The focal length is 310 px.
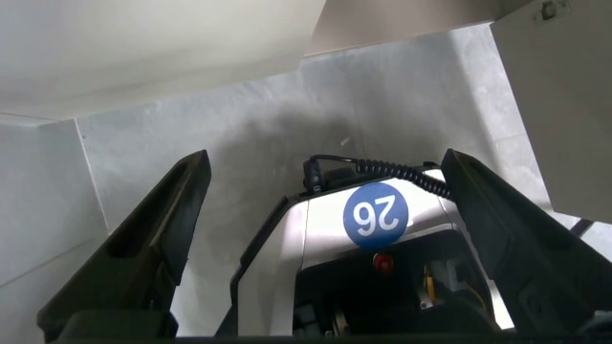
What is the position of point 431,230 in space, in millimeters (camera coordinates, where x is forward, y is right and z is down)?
(452, 186, 80)

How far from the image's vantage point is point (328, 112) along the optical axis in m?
0.638

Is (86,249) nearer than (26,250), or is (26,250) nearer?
(26,250)

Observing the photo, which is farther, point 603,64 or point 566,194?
point 566,194

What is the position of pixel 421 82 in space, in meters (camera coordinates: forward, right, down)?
(0.659, 0.248, -0.197)

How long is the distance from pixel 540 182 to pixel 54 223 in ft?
3.330

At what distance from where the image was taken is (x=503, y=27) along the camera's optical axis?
0.582 m

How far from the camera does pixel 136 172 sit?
0.604 metres

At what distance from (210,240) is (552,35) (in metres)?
0.713

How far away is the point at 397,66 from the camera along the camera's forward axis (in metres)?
0.644

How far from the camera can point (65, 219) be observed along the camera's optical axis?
52.6 cm

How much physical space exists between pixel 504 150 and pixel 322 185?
0.522m

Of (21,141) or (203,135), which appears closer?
(21,141)

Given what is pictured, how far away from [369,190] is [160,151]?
0.412 metres

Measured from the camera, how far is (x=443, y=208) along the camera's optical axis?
0.451 metres

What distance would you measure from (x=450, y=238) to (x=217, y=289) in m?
0.481

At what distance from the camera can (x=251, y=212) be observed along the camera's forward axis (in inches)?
25.62

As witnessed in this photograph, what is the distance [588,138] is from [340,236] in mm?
440

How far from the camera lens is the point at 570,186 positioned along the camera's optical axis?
1.862ft

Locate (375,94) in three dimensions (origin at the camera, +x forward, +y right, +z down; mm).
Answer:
(647, 148, -169)

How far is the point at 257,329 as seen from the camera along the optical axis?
441 millimetres
